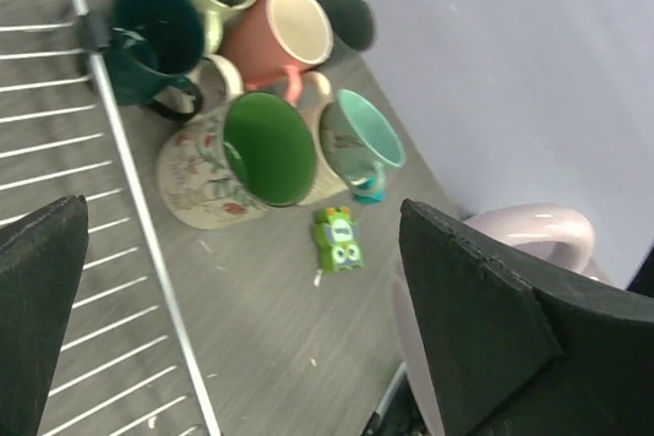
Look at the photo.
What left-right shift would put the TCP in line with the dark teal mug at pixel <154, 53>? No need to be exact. 0.09 meters to the left.
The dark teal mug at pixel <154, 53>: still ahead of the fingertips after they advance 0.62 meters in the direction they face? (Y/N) N.
